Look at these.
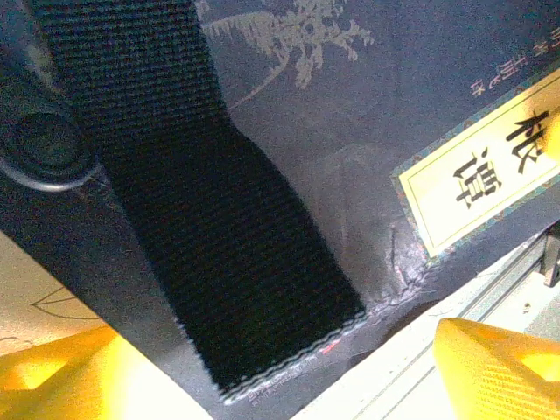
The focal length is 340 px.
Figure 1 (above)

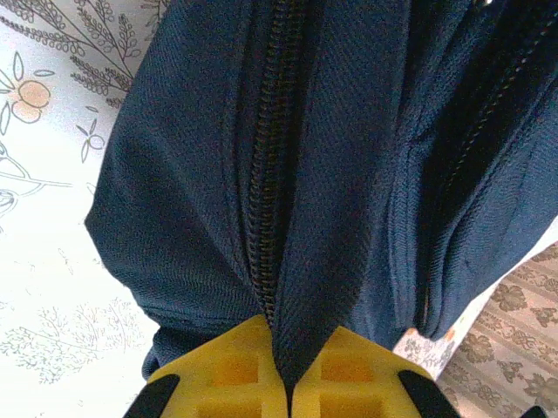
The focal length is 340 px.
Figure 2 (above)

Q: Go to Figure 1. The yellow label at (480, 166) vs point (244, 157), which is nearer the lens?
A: point (244, 157)
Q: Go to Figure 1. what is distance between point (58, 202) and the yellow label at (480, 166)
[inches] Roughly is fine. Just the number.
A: 4
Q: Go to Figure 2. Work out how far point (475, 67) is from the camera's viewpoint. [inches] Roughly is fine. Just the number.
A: 3
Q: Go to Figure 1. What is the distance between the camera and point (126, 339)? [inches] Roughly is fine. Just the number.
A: 3
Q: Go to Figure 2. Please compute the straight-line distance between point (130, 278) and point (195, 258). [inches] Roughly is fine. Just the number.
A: 1
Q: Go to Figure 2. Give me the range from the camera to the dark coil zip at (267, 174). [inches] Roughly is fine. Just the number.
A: 3
